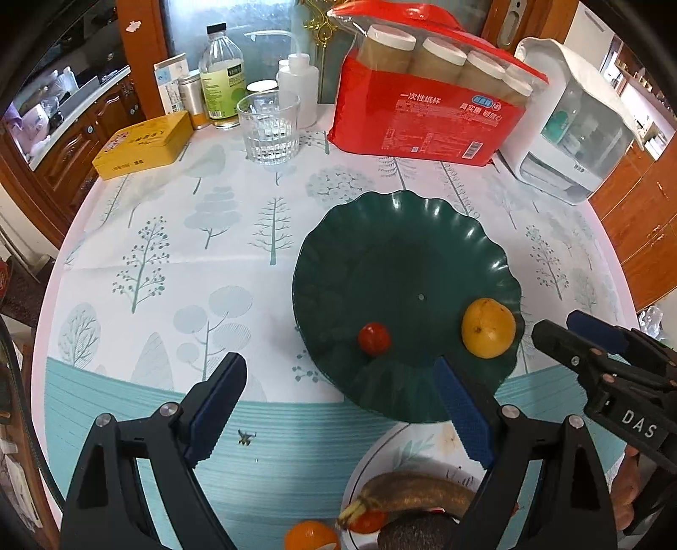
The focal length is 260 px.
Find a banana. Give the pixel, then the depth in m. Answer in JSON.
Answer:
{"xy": [419, 493], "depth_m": 0.146}

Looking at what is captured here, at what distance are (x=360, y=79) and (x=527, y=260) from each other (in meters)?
0.32

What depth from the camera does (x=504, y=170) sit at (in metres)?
0.38

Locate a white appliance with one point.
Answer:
[580, 136]

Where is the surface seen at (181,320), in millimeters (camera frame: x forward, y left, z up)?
(221, 152, -33)

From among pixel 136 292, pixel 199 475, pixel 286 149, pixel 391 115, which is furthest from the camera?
pixel 286 149

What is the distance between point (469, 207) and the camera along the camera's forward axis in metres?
0.32

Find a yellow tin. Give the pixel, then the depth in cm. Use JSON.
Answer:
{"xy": [144, 144], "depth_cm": 27.4}

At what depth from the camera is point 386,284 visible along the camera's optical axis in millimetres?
251

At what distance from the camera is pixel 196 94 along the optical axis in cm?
29.9

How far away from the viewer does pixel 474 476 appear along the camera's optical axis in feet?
0.59

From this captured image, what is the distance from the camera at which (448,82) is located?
0.722 ft

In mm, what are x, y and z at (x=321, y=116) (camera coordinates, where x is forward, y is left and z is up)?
(393, 27, 304)

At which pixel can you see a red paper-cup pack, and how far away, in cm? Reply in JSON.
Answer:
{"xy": [423, 123], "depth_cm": 28.4}

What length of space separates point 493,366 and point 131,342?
367 mm

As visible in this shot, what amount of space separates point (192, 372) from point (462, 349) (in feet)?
0.84

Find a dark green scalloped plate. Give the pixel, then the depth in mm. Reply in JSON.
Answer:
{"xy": [402, 254], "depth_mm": 266}

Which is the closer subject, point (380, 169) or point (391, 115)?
point (391, 115)

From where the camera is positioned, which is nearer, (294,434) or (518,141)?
(294,434)

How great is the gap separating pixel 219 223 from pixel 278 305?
0.13m

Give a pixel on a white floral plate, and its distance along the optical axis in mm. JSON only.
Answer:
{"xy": [381, 449], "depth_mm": 191}

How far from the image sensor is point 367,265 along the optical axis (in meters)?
0.26

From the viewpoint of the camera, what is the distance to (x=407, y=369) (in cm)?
21.8
